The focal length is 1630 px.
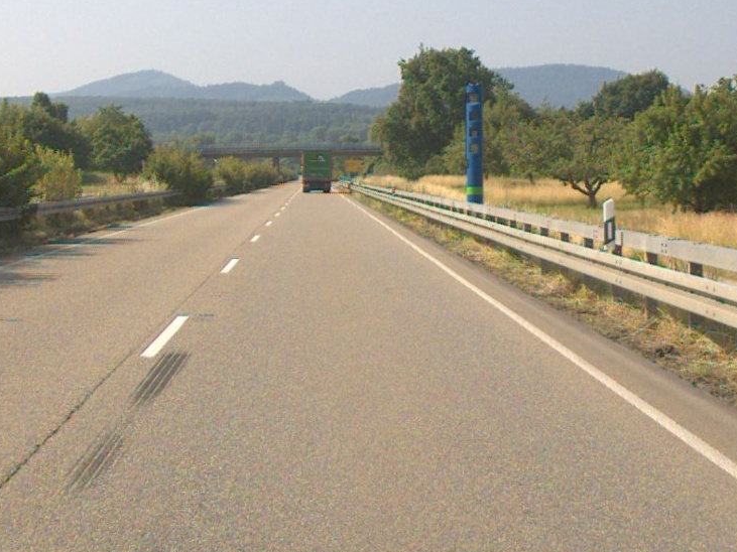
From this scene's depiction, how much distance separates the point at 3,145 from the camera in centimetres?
3615

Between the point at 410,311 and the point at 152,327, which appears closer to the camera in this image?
the point at 152,327

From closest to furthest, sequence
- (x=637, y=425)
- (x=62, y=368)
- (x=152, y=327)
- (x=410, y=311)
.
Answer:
1. (x=637, y=425)
2. (x=62, y=368)
3. (x=152, y=327)
4. (x=410, y=311)

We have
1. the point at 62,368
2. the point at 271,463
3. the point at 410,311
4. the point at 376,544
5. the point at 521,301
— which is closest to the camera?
the point at 376,544

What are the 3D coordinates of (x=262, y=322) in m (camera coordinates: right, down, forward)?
(-1.12, 0.46, 17.14)

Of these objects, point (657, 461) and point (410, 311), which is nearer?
point (657, 461)

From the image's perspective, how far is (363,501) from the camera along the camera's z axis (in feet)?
25.6

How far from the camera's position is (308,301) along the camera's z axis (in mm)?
19754

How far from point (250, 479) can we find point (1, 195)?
28610 millimetres

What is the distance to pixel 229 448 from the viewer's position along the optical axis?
9183 mm

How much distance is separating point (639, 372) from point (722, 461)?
13.6 feet

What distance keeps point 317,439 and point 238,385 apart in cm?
257

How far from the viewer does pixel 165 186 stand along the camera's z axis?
7632cm

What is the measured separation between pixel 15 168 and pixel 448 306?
19.5 meters

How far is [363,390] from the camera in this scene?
1176 centimetres

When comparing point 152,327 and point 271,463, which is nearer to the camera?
point 271,463

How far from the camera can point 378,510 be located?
25.0ft

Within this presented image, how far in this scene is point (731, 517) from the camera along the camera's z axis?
7.53 meters

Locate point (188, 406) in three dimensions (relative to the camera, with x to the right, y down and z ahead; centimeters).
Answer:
(-120, 82, 1084)

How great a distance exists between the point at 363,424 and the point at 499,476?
185 cm

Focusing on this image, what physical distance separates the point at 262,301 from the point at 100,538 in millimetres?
12851

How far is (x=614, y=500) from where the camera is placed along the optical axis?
25.9ft

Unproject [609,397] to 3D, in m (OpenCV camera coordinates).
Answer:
(1.70, 0.82, 11.61)
